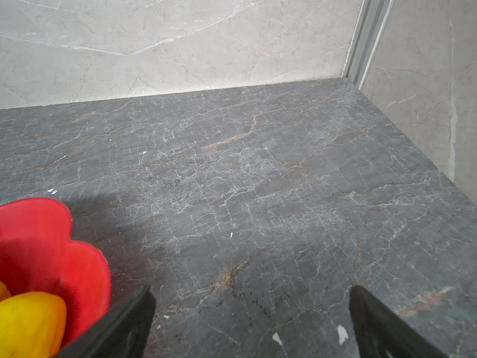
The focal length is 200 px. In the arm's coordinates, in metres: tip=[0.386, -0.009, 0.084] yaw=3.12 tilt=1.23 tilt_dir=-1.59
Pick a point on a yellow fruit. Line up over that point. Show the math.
Yellow fruit: pixel (21, 326)
Where the gripper would land: (254, 325)
Gap right in the image ≈ -0.140 m
Gap up in the image ≈ -0.005 m
Image right, in the arm's axes = (cos(yaw), sin(yaw)) = (cos(3.12), sin(3.12)) = (-1.000, 0.022)
Image up, in the arm's axes = (-sin(yaw), cos(yaw)) = (-0.022, -1.000)
Move = gap right × image right + gap up × image up = -0.140 × (-1.000, 0.022) + (-0.005) × (-0.022, -1.000) = (0.140, 0.002) m
Goal = tip + move = (0.386, -0.009) + (0.140, 0.002) = (0.526, -0.007) m
Distance to move = √(0.140² + 0.002²) = 0.140 m
Lined up before the move (within 0.02 m)? 0.140 ≥ 0.02, so no
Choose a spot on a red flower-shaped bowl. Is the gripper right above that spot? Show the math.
Red flower-shaped bowl: pixel (29, 254)
Where the gripper would land: (254, 325)
Gap right in the image ≈ -0.185 m
Gap up in the image ≈ 0.045 m
Image right, in the arm's axes = (cos(yaw), sin(yaw)) = (cos(3.12), sin(3.12)) = (-1.000, 0.022)
Image up, in the arm's axes = (-sin(yaw), cos(yaw)) = (-0.022, -1.000)
Move = gap right × image right + gap up × image up = -0.185 × (-1.000, 0.022) + 0.045 × (-0.022, -1.000) = (0.184, -0.049) m
Goal = tip + move = (0.386, -0.009) + (0.184, -0.049) = (0.570, -0.058) m
Distance to move = √(0.184² + (-0.049)²) = 0.190 m
Lined up (within 0.02 m)? 0.190 ≥ 0.02, so no
